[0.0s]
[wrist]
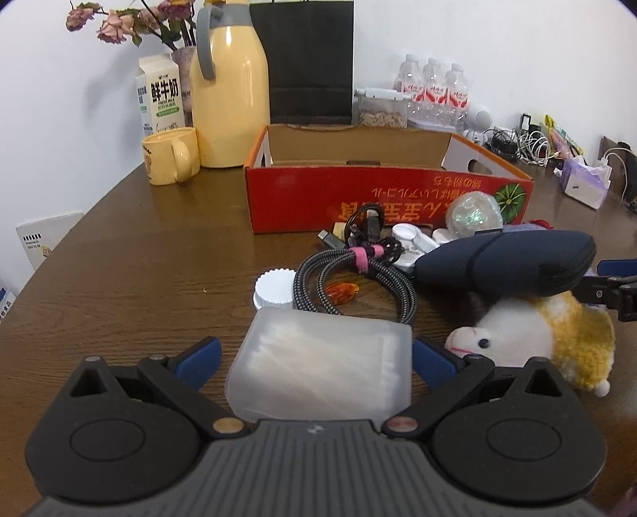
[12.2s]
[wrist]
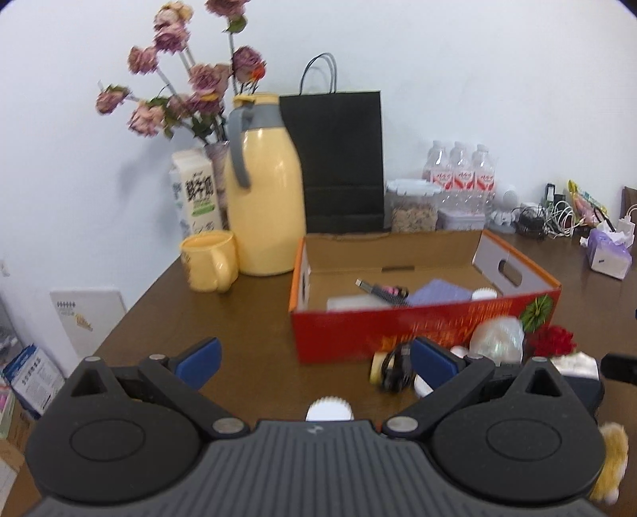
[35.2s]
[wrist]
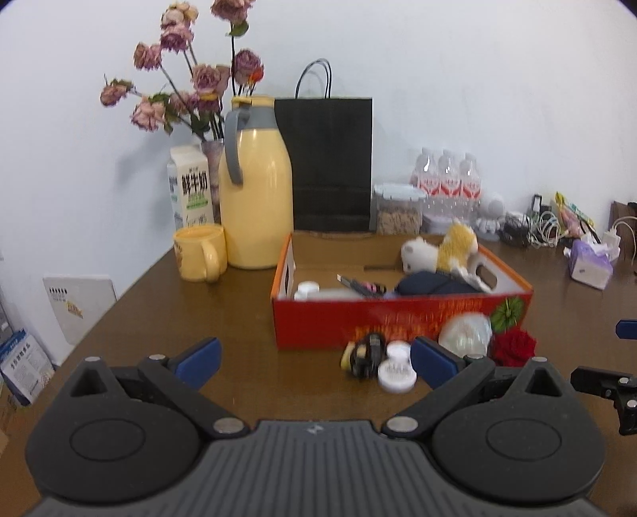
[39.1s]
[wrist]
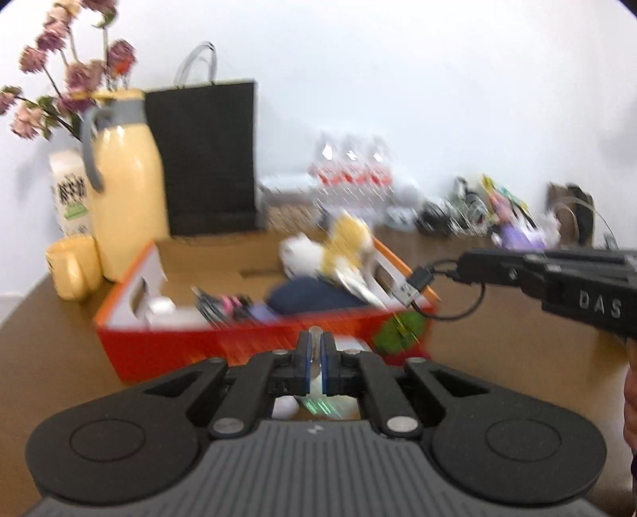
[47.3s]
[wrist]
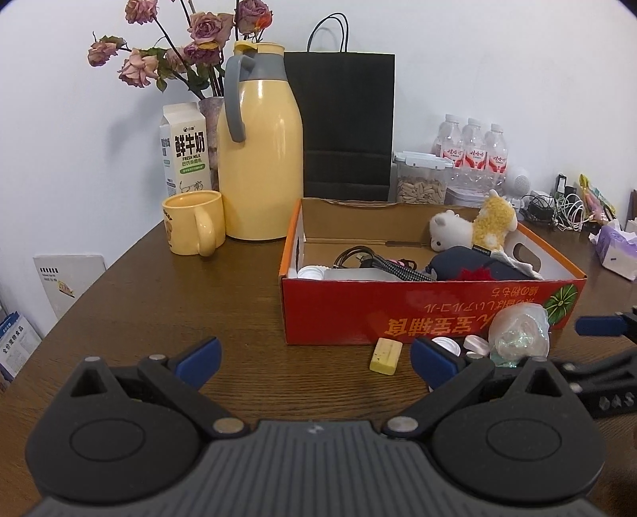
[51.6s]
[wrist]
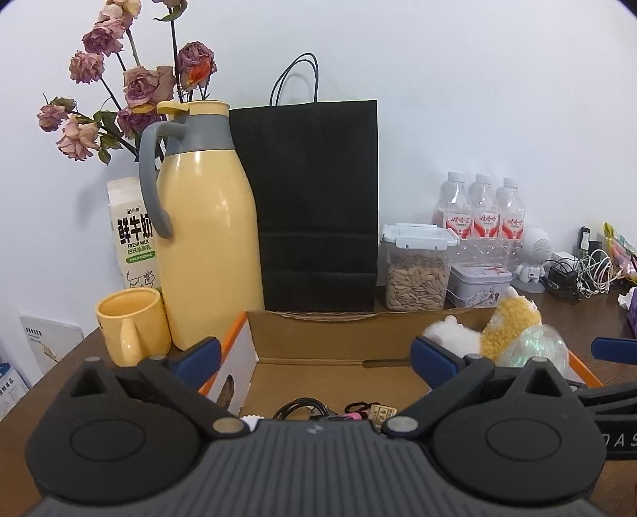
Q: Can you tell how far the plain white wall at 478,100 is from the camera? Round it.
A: approximately 47 cm
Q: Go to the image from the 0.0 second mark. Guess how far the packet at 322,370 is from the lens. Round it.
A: approximately 13 cm
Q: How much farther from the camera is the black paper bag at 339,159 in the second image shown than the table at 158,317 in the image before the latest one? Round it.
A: 30 cm
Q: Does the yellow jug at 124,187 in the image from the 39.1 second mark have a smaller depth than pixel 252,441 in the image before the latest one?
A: nope
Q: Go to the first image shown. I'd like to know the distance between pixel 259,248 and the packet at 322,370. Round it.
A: approximately 17 cm
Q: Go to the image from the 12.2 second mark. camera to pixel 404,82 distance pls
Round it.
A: approximately 61 cm
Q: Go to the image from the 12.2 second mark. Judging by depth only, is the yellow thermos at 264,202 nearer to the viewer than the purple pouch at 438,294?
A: nope
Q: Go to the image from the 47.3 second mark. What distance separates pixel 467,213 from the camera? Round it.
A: approximately 43 cm
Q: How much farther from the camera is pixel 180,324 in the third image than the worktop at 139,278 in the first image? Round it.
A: 14 cm
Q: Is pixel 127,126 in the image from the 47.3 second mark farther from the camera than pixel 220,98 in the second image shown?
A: yep
